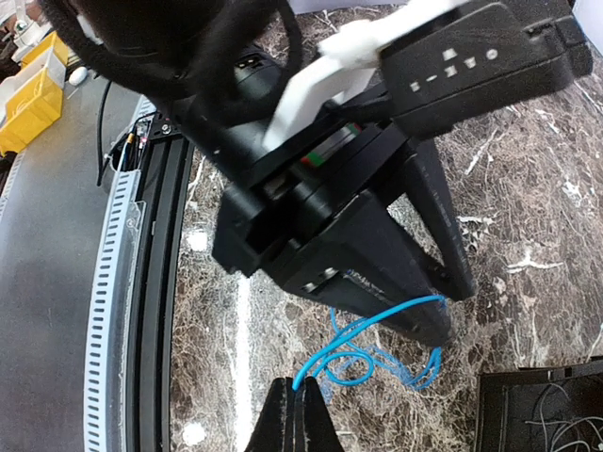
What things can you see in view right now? I can see a black robotic hand or gripper, a thin blue cable, a perforated metal strip, yellow bins, a black container and a marbled surface.
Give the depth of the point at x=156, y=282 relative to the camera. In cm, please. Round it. 33 cm
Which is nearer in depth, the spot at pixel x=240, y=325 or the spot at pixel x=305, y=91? the spot at pixel x=305, y=91
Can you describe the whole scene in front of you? A black mechanical hand or gripper reaches over a brown marbled surface, with a loop of thin blue cable near its tip and pointed dark jaws at the bottom edge of the view. On the left are a perforated light-coloured strip, black rails and a grey surface with yellow bins at the far end. A black container holding thin wires sits in the lower right corner.
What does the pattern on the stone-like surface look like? It has a mottled brown and grey marbled pattern with white veins.
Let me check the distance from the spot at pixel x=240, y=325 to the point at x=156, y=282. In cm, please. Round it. 11 cm
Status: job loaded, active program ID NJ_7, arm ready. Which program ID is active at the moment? NJ_7
